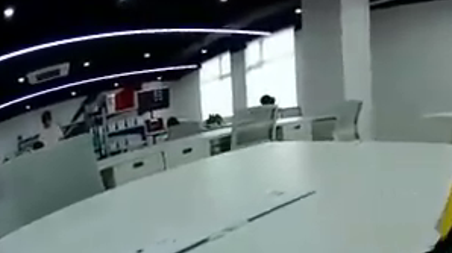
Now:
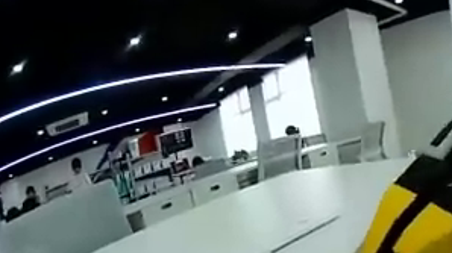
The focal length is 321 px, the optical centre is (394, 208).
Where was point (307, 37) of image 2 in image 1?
[297, 8]
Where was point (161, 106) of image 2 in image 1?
[143, 63]
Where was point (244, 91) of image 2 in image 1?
[227, 56]
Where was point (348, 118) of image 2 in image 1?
[326, 95]
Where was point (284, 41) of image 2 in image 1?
[273, 10]
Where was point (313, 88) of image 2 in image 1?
[295, 60]
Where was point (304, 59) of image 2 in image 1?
[290, 31]
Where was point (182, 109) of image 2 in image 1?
[163, 68]
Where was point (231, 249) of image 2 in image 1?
[208, 213]
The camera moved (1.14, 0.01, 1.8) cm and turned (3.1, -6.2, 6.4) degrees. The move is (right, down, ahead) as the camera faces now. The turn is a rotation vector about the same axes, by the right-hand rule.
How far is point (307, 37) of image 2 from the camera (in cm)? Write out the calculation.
In image 1: (297, 8)
Lens distortion: too large to triangulate
Estimated depth ≈ 477.6 cm
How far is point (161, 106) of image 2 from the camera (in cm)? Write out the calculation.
In image 1: (143, 63)
Lens distortion: too large to triangulate
Estimated depth ≈ 514.3 cm
